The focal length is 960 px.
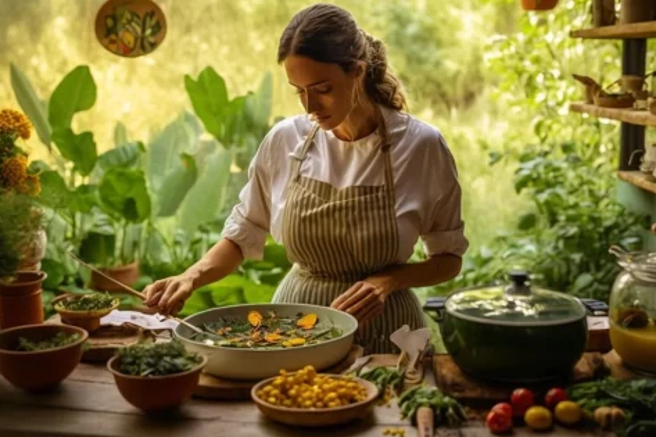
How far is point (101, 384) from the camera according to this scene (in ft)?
7.54

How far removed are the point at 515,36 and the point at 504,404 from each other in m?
3.98

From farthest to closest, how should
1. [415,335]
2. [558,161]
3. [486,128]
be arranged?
[486,128], [558,161], [415,335]

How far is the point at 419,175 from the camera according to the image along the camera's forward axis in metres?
2.84

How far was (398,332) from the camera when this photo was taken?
7.91ft

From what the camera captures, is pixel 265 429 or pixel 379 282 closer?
pixel 265 429

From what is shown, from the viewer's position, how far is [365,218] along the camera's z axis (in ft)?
9.11

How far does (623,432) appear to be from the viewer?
1.95m

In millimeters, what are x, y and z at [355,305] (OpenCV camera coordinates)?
(72, 227, 2498)

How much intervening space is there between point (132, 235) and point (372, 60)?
2.52m

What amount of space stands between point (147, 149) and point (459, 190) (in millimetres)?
2807

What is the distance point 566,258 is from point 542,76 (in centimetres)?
157

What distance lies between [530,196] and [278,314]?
2.61 meters

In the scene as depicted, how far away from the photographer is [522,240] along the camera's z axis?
5.06 m

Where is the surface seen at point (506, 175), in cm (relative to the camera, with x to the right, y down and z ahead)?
(153, -37, 814)

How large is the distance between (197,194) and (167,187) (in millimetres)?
168

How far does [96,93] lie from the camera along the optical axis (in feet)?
15.7

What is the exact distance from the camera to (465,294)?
2.21 meters

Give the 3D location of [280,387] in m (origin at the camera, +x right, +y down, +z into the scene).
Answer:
(-0.10, 0.37, 2.09)

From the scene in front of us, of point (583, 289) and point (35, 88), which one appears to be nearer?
point (583, 289)

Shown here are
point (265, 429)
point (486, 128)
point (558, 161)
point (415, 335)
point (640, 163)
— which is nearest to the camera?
point (265, 429)

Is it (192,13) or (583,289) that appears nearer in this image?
(583,289)

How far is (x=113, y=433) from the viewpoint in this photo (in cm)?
201
